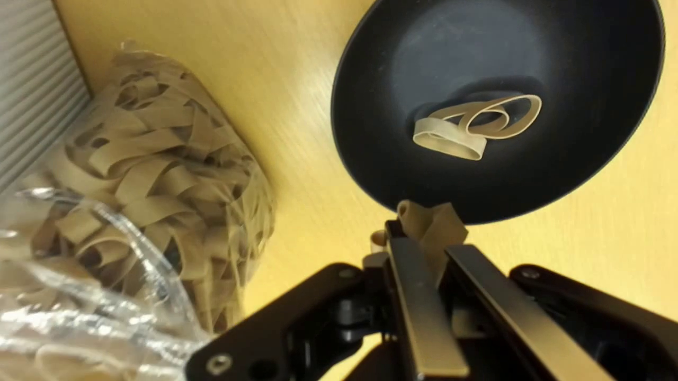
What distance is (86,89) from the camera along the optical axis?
0.920 feet

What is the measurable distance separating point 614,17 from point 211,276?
0.245 m

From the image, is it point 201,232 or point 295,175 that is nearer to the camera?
point 201,232

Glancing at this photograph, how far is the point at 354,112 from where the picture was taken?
0.252 metres

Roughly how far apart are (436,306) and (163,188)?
16.1 cm

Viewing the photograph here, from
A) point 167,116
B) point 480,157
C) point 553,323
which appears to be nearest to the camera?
point 553,323

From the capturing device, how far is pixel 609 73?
220 millimetres

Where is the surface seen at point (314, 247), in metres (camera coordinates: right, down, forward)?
(-0.026, 0.055, 0.386)

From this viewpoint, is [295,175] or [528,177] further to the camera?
[295,175]

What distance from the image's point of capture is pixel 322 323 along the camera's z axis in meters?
0.104

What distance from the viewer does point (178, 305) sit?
0.558ft

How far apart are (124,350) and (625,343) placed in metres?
0.170

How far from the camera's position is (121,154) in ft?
0.649

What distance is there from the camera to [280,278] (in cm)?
41.9

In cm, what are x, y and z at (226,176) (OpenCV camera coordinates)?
(-7.1, -1.0, 24.3)

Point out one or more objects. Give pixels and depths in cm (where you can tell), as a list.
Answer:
- tan curl (377, 239): 16.7 cm
- folded tan flat band (444, 225)
- round black bowl (582, 80): 23.9 cm

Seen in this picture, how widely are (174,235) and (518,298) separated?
0.158 meters

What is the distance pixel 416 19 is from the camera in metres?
0.240
